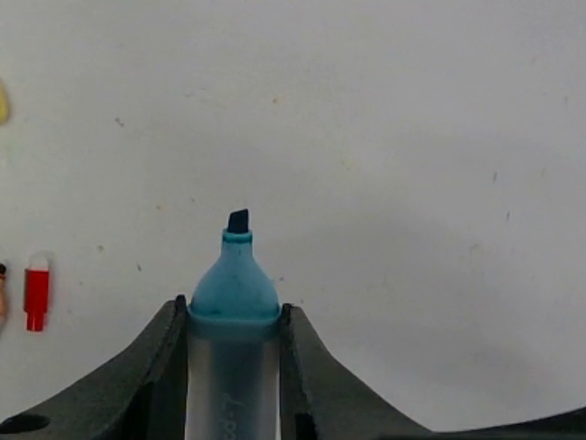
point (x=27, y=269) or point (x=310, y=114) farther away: Point (x=310, y=114).
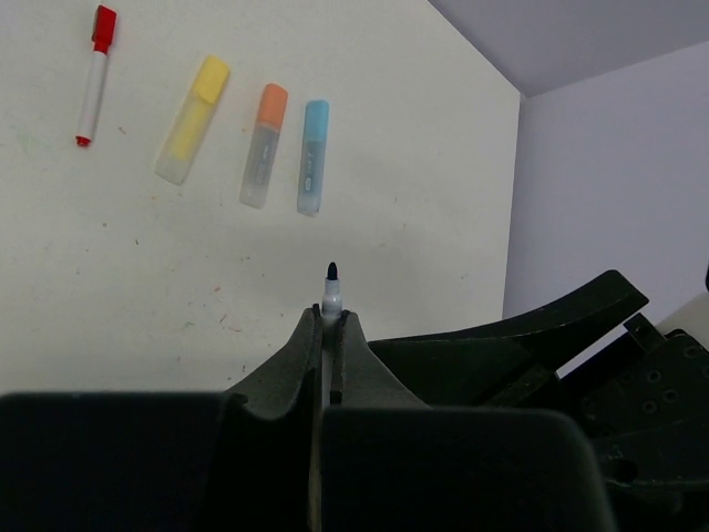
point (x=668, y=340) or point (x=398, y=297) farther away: Point (x=398, y=297).
